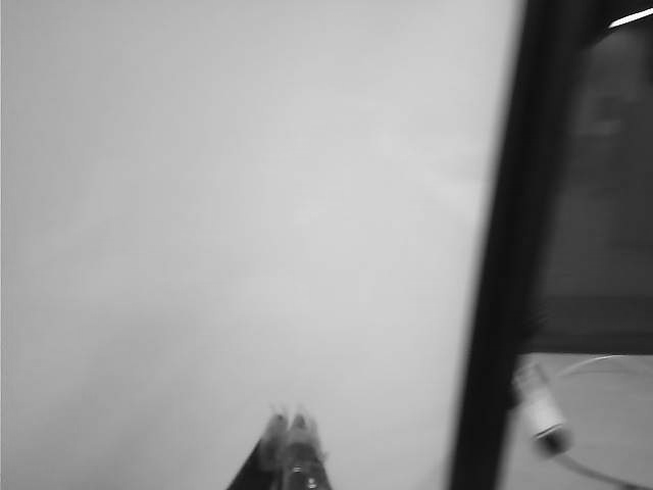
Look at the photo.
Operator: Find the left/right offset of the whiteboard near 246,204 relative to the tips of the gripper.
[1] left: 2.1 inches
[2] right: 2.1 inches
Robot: [1]
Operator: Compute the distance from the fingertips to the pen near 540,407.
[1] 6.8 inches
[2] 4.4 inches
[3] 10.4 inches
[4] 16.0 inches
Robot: [3]
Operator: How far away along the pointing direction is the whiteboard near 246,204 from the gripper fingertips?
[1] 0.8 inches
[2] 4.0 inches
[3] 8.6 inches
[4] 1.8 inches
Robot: [3]
